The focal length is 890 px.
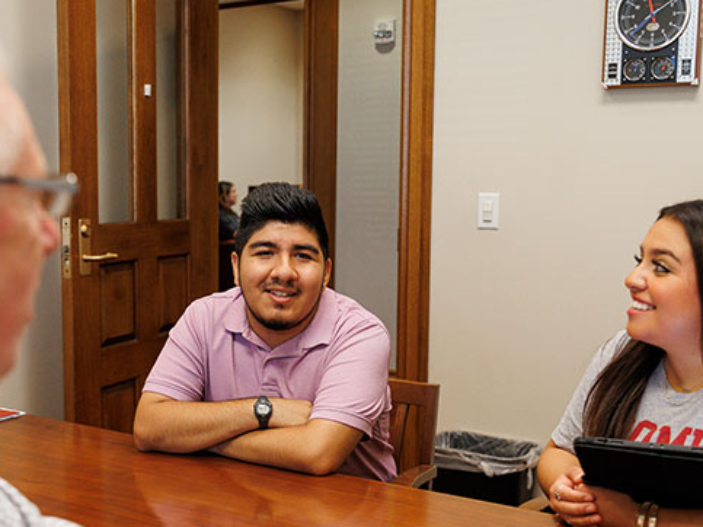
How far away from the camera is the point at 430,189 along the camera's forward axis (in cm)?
347

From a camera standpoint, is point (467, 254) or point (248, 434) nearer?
point (248, 434)

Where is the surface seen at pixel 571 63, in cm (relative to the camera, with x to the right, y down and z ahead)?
(77, -70, 322)

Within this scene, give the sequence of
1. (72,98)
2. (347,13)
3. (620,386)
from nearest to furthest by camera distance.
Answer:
(620,386) < (72,98) < (347,13)

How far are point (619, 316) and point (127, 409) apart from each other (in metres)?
1.89

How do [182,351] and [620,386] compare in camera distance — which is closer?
[620,386]

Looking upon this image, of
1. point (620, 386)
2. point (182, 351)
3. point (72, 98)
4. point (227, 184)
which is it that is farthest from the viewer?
point (227, 184)

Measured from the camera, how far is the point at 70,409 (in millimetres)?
3172

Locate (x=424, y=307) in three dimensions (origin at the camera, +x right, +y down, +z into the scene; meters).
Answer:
(0.28, 0.17, 3.50)

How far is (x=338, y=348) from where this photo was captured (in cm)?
203

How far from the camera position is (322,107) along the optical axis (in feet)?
17.1

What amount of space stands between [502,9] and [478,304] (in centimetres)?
109

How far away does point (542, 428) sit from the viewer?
11.0 feet

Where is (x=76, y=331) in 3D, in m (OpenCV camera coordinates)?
(-1.00, 0.25, 3.14)

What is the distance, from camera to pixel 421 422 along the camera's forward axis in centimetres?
213

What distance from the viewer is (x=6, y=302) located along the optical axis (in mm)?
636

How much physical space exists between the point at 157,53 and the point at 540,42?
1539mm

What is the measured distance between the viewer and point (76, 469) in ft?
5.46

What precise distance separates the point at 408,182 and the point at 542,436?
1081 millimetres

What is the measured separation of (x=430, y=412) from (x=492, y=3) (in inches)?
70.6

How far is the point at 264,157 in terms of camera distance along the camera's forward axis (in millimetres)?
7180

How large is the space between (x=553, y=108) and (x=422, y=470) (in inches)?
66.0

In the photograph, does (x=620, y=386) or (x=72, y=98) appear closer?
(x=620, y=386)
